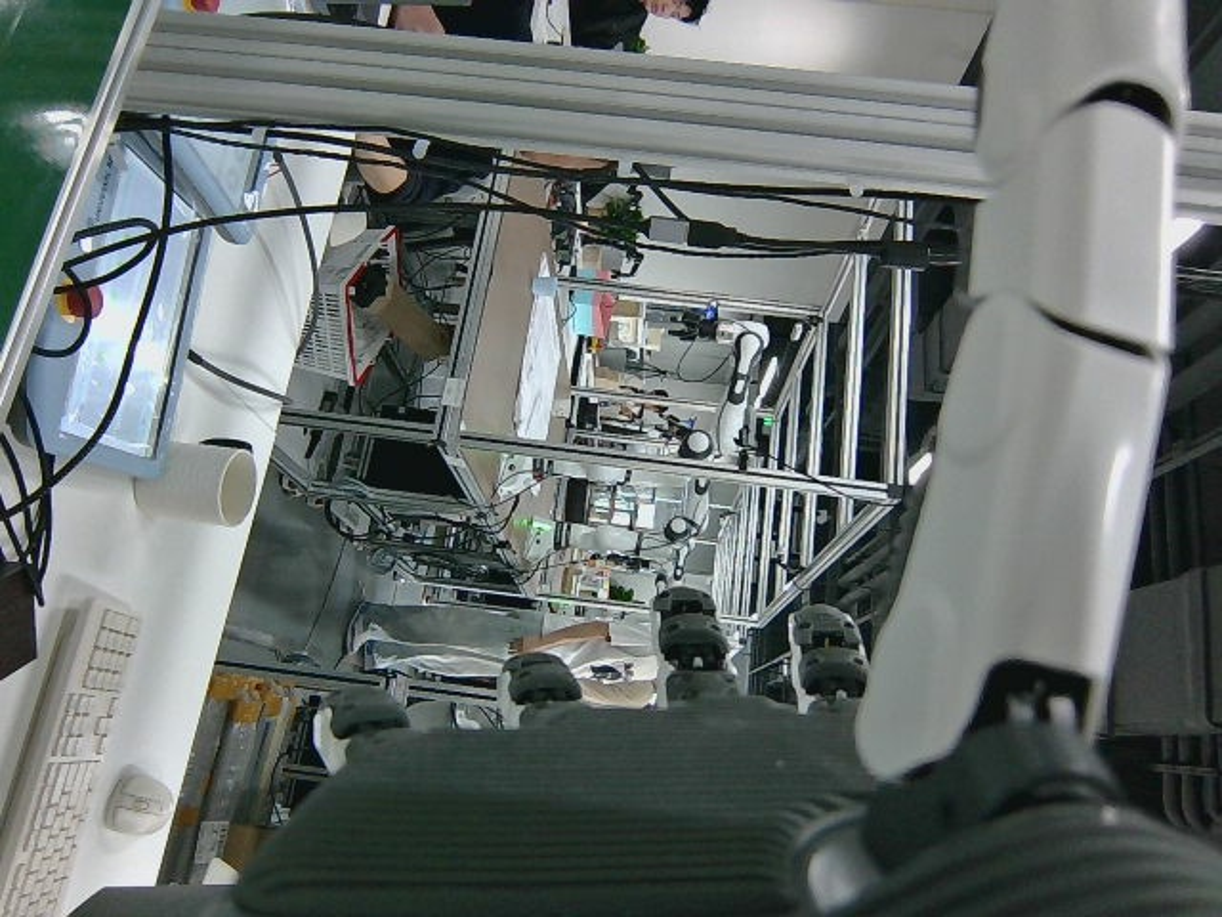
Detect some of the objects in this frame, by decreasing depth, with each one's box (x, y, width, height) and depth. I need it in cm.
white computer mouse: [105, 774, 69, 61], 94.7 cm
white cylindrical cup: [134, 441, 124, 86], 90.1 cm
white keyboard: [0, 598, 139, 319], 79.0 cm
blue-gray monitor: [25, 143, 183, 335], 72.5 cm
black box: [0, 562, 36, 116], 65.6 cm

